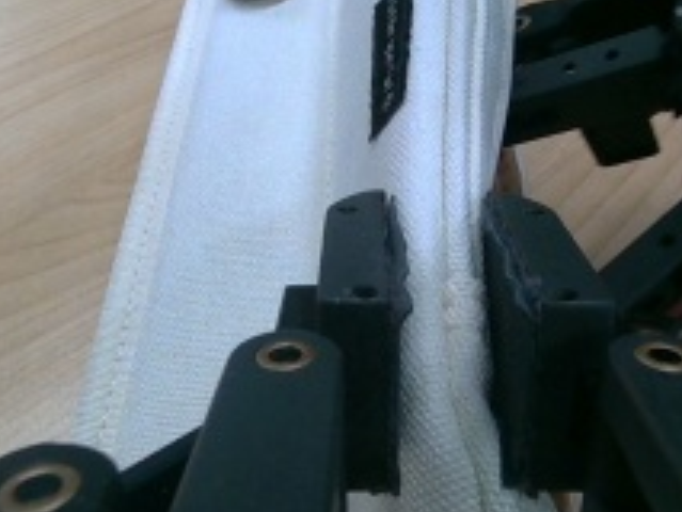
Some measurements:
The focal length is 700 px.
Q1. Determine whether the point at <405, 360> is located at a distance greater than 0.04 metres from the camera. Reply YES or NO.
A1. YES

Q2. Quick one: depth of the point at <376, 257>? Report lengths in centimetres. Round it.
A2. 9 centimetres

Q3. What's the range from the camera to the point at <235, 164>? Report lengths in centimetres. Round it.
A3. 20 centimetres

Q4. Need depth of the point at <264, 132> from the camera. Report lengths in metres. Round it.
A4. 0.21 metres

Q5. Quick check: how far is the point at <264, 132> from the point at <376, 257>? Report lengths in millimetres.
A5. 121 millimetres

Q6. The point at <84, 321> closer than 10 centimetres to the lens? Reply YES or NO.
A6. NO

